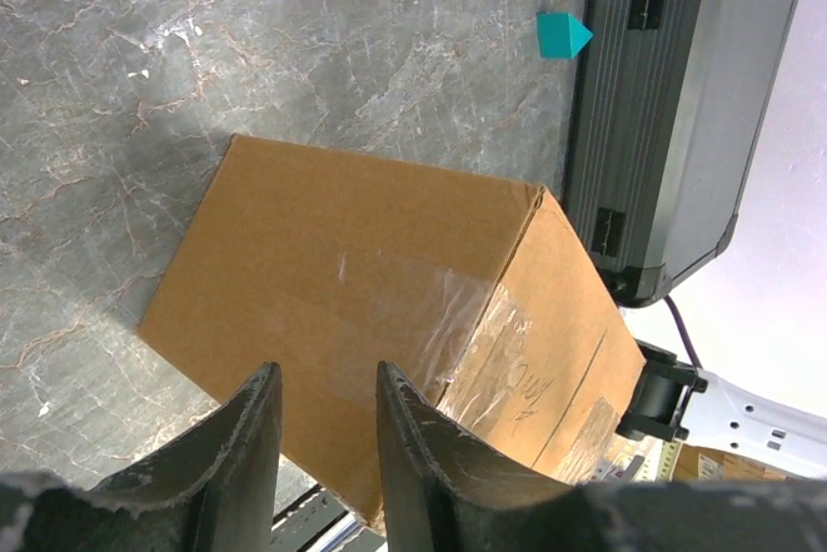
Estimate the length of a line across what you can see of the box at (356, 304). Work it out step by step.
True size ≈ 24.7 cm
Edge pixels: (191, 221), (610, 433)
Apparent size = √((610 - 191)² + (433 - 221)²) = 470 px
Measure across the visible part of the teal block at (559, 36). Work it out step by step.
True size ≈ 4.1 cm
Edge pixels: (538, 36), (592, 36)
Apparent size = 592 - 538 = 54 px
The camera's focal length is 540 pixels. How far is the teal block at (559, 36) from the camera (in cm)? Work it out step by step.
Depth = focal length × true size / apparent size = 540 × 4.1 / 54 = 41.0 cm
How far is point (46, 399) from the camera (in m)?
0.238
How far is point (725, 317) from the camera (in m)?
0.733
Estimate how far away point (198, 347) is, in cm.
22.6
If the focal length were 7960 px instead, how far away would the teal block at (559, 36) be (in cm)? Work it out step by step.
Depth = focal length × true size / apparent size = 7960 × 4.1 / 54 = 604.4 cm
